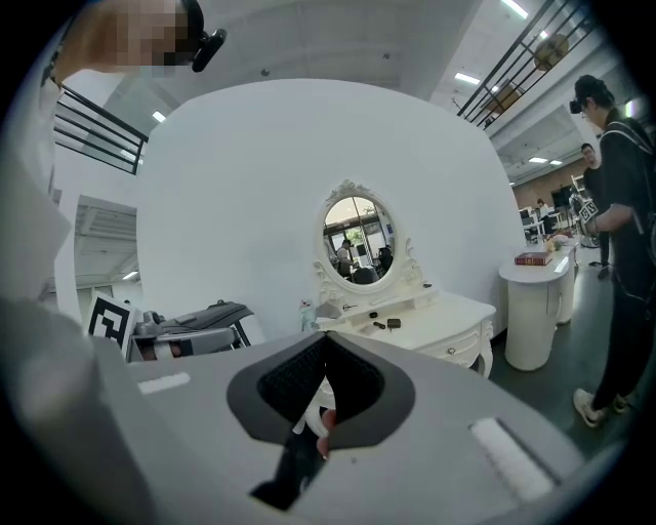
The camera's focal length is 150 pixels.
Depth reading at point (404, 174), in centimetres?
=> 91.9 cm
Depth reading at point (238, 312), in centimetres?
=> 67.4 cm
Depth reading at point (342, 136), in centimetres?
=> 94.3 cm
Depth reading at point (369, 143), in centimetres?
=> 93.3 cm
